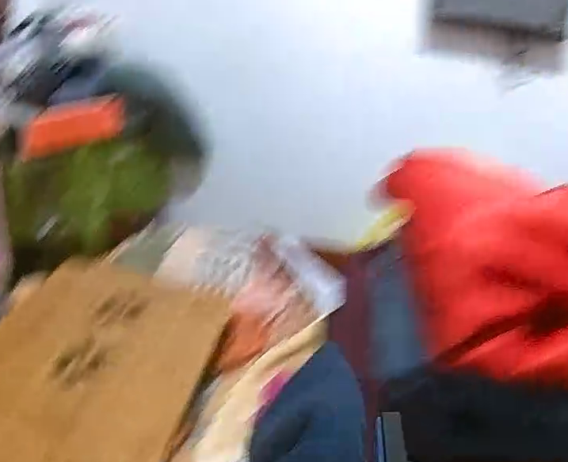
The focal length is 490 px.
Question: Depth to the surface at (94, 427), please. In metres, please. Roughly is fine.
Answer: 0.49 metres

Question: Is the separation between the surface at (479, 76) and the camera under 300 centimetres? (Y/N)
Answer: Y

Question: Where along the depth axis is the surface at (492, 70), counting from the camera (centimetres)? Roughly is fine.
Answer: 126 centimetres

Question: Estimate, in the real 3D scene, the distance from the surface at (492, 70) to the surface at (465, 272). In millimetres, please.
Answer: 1257 millimetres

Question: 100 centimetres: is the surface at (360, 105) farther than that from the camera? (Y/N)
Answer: Y

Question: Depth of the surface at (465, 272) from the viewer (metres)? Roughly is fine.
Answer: 0.21 metres

